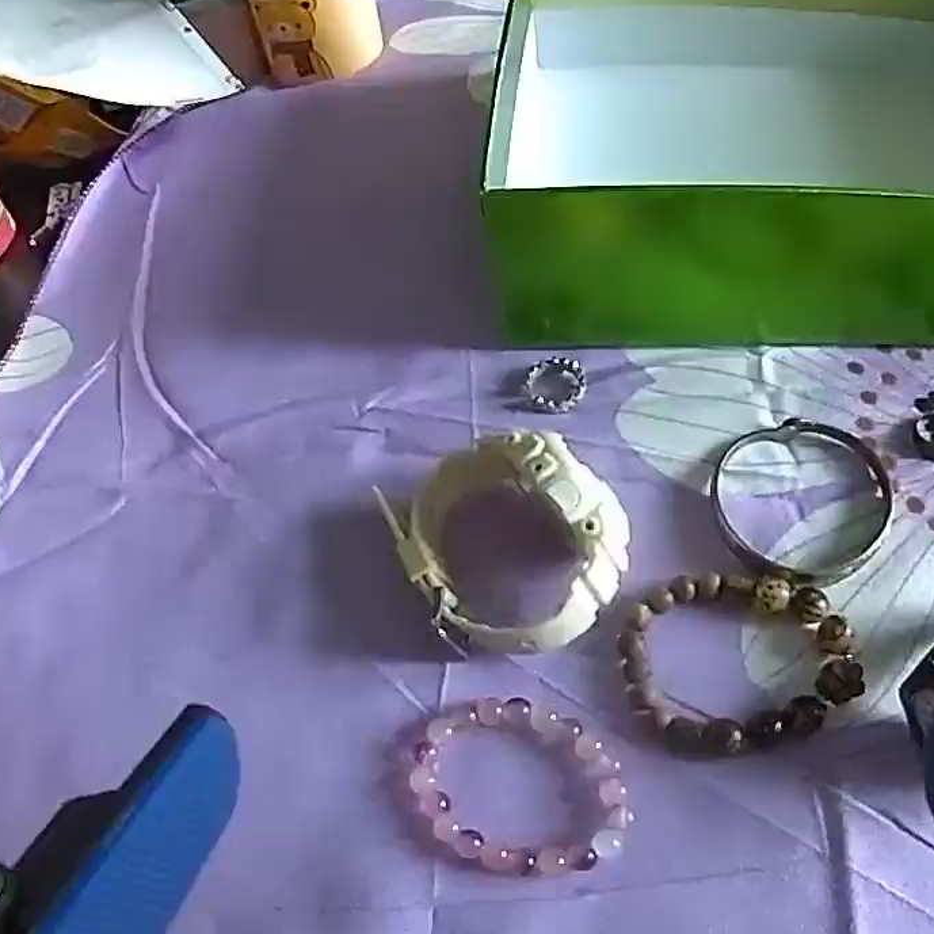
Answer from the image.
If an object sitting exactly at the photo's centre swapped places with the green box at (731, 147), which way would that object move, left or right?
Right.

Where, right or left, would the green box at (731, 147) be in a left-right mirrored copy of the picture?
Left.

